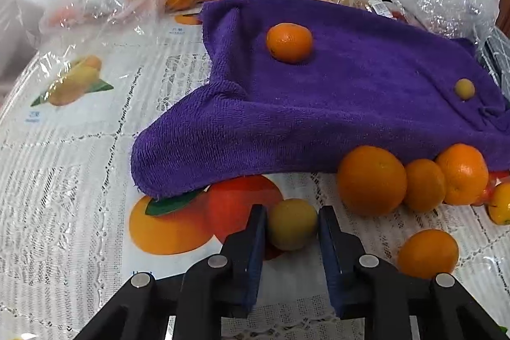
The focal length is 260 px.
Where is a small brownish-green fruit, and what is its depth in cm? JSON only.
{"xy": [292, 218], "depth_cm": 11.0}
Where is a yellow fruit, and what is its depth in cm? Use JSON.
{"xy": [504, 207], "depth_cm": 14.0}
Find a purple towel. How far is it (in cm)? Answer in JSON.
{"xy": [377, 80], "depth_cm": 23.2}
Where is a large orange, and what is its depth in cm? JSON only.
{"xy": [370, 175], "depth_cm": 12.6}
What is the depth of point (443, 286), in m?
0.06
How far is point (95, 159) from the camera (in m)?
0.12
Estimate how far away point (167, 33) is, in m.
0.23
